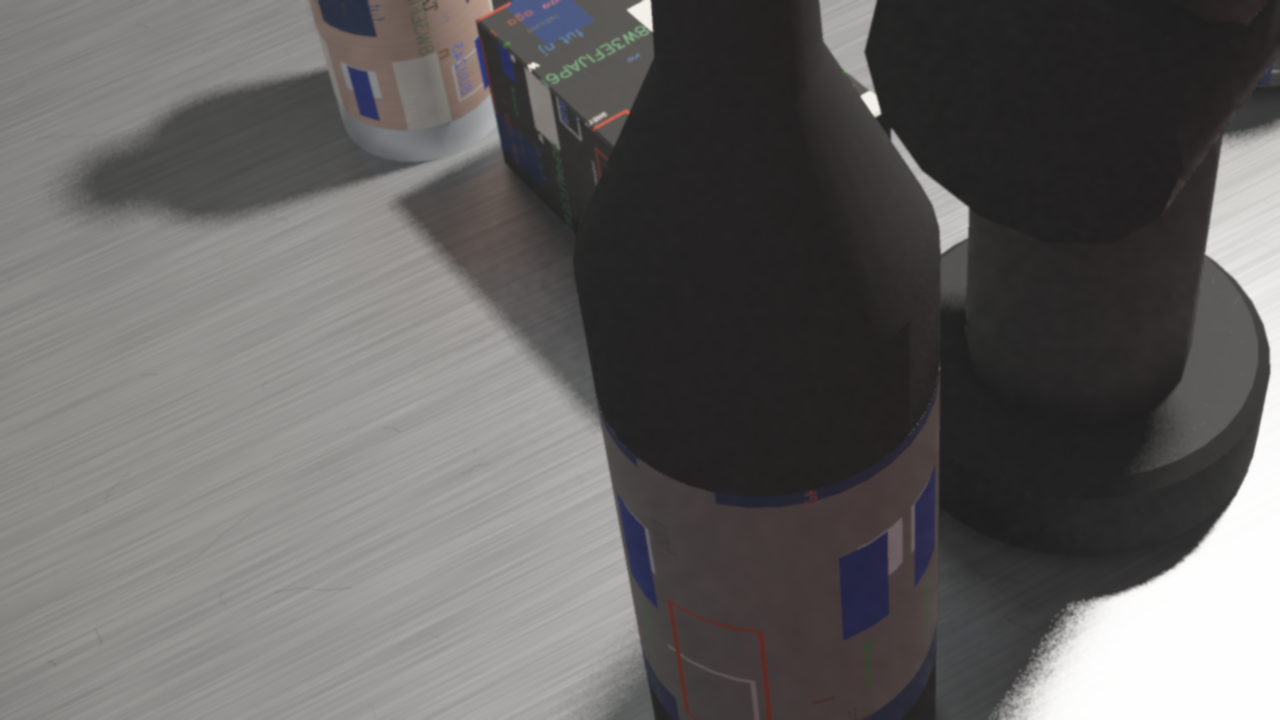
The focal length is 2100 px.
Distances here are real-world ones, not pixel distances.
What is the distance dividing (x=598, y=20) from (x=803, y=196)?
292 millimetres

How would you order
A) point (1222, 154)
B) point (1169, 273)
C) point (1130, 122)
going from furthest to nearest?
point (1222, 154) > point (1169, 273) > point (1130, 122)

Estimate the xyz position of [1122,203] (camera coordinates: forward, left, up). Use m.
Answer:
(0.489, -0.112, 0.036)

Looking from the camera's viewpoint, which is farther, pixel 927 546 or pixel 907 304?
pixel 927 546

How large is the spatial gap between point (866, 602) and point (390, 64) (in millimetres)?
304

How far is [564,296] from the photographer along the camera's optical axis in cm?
68.5

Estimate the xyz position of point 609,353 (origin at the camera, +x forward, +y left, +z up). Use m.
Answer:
(0.426, 0.006, 0.001)

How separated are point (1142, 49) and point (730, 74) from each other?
12.1cm

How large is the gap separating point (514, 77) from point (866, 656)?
10.27 inches

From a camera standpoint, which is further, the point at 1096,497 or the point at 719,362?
the point at 1096,497

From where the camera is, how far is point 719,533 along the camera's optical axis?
0.449 metres

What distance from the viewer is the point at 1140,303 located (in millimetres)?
550

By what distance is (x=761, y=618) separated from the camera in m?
0.471

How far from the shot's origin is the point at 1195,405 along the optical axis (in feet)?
1.921

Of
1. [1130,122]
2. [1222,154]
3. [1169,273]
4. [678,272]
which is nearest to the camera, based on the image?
[678,272]

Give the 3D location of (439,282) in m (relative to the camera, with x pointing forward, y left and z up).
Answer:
(0.694, 0.066, 0.026)

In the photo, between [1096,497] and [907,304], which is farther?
[1096,497]

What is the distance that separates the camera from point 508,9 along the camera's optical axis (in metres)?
0.680

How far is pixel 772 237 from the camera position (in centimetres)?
39.6

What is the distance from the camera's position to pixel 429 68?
703 mm

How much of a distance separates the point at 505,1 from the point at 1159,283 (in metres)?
0.324

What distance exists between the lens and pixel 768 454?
426 millimetres

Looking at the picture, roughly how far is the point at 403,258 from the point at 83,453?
123mm
